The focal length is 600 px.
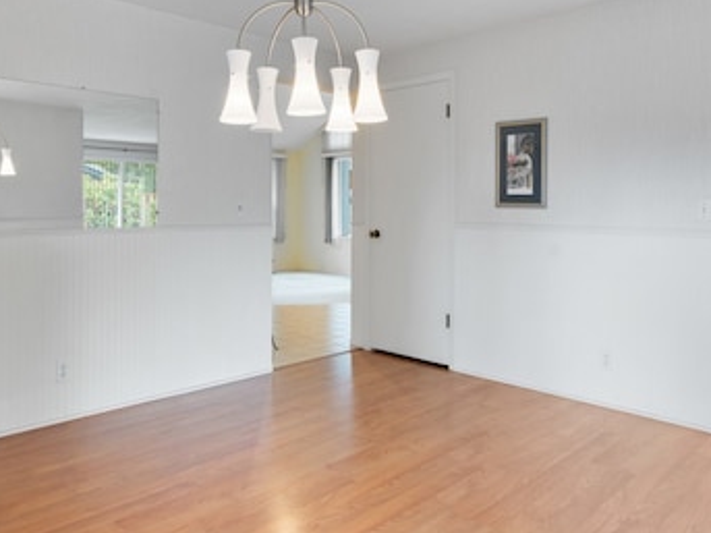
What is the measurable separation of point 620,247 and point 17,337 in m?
3.39

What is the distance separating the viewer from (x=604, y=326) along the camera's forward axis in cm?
365

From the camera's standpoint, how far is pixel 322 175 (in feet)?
33.2

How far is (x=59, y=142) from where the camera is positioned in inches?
131

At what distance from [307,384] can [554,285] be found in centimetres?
174

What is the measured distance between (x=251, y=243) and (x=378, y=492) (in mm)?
2130

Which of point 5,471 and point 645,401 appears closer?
point 5,471

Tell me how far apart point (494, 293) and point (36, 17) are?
3.27m

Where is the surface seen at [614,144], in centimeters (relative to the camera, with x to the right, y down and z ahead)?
(153, -73, 348)

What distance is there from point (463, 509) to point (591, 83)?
2516mm

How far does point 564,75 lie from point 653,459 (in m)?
2.21

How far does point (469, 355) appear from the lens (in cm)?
437

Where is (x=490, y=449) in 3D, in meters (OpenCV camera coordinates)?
(0.66, 0.87, 3.06)

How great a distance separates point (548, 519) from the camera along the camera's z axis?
241 cm

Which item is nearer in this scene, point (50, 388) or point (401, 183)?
point (50, 388)

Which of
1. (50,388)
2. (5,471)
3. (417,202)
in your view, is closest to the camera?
(5,471)

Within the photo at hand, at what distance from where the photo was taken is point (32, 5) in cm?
310

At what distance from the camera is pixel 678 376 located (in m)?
3.37

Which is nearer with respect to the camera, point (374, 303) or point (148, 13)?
point (148, 13)

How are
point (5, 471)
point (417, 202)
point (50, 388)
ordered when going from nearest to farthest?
point (5, 471) → point (50, 388) → point (417, 202)

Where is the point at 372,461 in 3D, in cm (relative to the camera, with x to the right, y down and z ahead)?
(8, 89, 292)

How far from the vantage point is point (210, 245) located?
158 inches

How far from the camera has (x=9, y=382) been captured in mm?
3230
